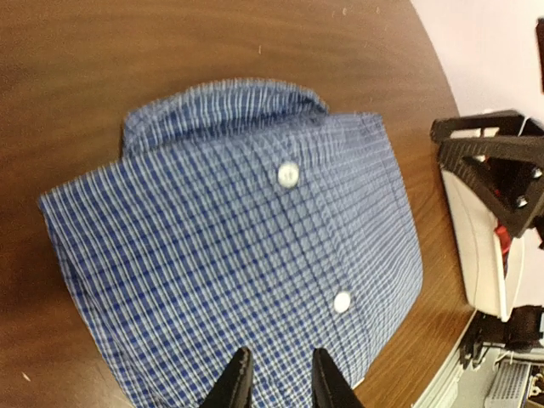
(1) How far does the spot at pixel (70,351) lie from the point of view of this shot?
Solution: I'd estimate 4.8 in.
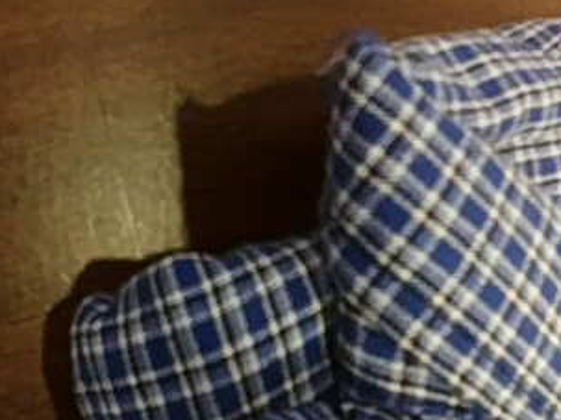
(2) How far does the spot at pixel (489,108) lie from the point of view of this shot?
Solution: I'd estimate 4.0 in.
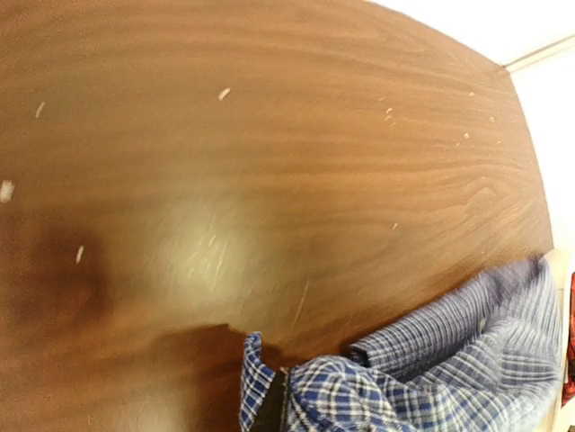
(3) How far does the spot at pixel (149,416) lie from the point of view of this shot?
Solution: I'd estimate 5.0 in.
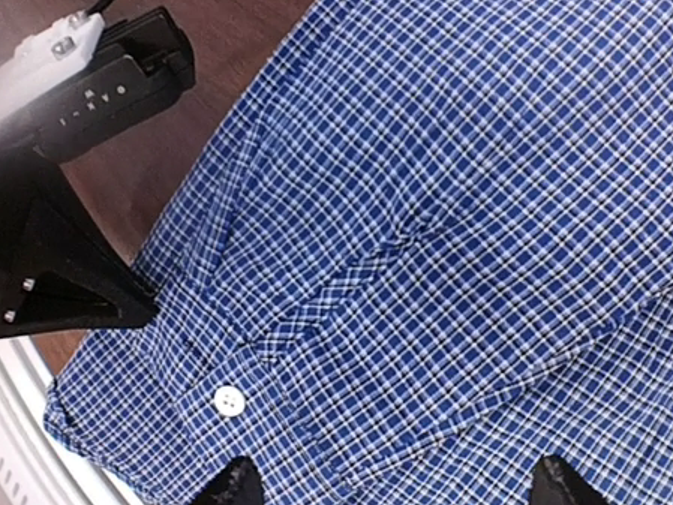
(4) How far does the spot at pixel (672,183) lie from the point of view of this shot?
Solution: I'd estimate 5.7 in.
